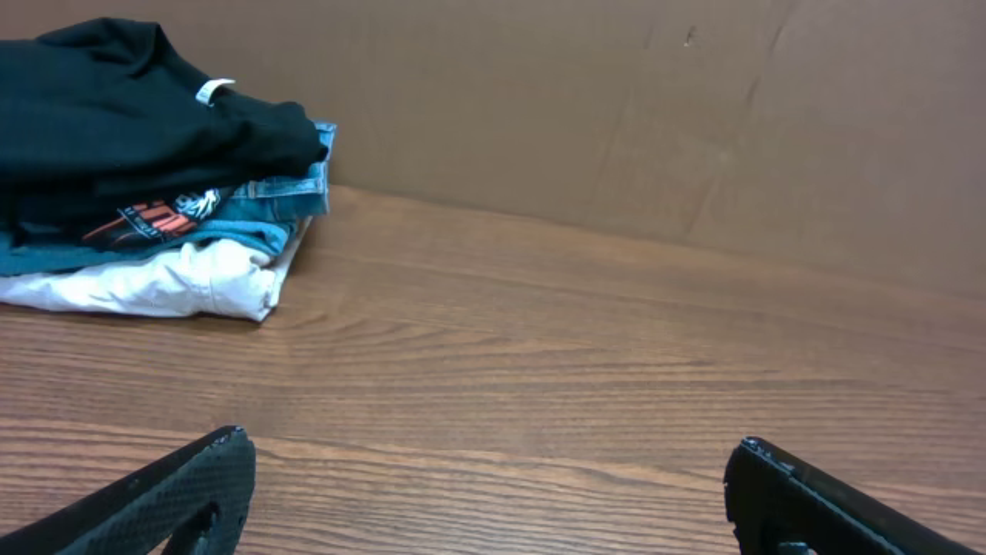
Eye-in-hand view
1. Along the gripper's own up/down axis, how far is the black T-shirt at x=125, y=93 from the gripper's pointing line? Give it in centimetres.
Up by 3.3 cm.
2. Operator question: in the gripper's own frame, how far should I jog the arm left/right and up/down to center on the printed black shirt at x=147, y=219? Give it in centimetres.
Left by 22.6 cm / down by 3.6 cm.
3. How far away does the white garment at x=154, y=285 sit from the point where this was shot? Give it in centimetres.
Roughly 31.9 cm.
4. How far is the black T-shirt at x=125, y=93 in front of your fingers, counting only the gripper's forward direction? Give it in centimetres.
Roughly 33.1 cm.
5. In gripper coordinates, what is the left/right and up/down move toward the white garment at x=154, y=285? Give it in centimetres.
Left by 21.8 cm / down by 7.3 cm.
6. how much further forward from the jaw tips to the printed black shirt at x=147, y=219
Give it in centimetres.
Roughly 23.6 cm.
